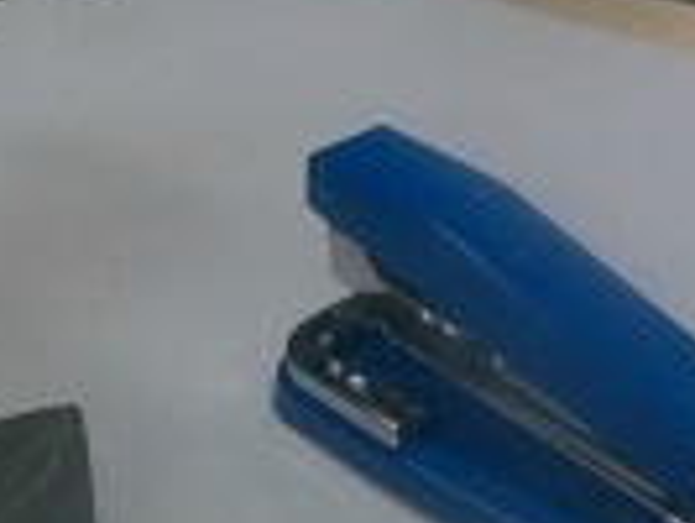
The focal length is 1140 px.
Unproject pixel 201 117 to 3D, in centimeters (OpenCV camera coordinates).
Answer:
(-4.9, -4.9, 41.4)

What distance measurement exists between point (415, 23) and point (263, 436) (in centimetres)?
26.1

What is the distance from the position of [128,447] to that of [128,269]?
7.9 cm

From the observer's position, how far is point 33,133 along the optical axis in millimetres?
415

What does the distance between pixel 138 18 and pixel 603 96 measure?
0.211 meters

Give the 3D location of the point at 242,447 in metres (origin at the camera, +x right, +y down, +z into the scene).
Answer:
(-0.023, 0.042, 0.258)

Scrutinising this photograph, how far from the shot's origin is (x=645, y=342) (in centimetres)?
20.5

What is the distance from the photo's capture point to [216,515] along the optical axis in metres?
0.239

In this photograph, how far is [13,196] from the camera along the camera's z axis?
14.74 inches

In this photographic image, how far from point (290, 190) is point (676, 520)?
0.194m

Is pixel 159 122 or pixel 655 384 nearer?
pixel 655 384

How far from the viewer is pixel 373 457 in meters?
0.239

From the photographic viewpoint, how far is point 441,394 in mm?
236

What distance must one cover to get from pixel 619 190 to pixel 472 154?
0.052m

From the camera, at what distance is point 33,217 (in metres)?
0.362

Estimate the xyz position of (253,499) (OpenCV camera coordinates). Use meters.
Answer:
(-0.020, 0.051, 0.242)

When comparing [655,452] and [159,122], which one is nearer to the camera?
[655,452]

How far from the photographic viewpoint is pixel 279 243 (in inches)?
13.20

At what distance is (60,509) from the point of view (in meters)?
0.079

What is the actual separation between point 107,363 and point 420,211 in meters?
0.103
